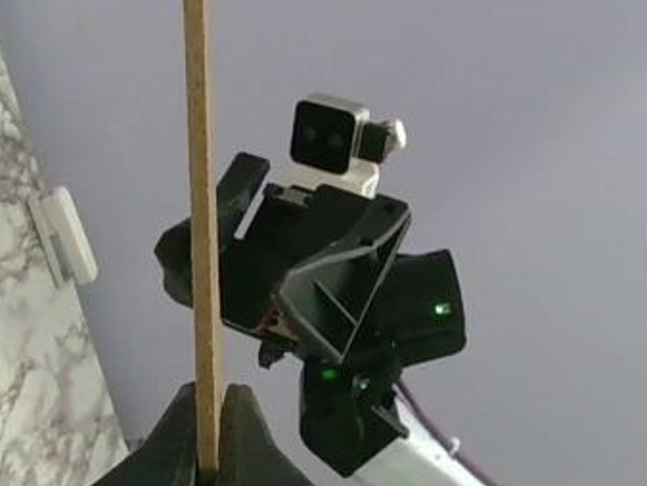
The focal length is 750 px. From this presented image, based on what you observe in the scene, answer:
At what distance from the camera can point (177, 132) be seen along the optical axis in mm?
807

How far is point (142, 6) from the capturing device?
0.769 meters

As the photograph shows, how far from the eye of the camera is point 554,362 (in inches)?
35.27

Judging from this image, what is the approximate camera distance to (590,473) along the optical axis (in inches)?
37.28

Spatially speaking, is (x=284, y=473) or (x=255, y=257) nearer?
(x=284, y=473)

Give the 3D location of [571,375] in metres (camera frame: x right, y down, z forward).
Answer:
(0.290, 0.158, 0.902)

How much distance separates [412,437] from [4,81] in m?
0.528

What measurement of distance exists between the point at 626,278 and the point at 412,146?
28.4 cm

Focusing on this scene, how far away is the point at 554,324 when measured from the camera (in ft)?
2.888

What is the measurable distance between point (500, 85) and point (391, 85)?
0.110 metres

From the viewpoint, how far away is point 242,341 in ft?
2.909

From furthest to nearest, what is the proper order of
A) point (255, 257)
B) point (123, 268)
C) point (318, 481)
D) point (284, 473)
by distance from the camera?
point (318, 481) > point (123, 268) > point (255, 257) > point (284, 473)

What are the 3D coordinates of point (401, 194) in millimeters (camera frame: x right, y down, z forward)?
(82, -51, 830)

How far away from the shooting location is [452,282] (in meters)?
0.499

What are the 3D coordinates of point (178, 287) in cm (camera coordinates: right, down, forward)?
(-7.8, 2.4, 39.9)

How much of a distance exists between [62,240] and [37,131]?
132 millimetres

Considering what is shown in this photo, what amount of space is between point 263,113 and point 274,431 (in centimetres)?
39.4

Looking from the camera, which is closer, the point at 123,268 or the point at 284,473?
the point at 284,473

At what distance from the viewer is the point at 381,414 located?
52.5cm

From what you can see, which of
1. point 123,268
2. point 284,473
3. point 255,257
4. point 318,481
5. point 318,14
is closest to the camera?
point 284,473

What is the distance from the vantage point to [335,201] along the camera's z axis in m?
0.448

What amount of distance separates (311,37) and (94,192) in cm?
28.6
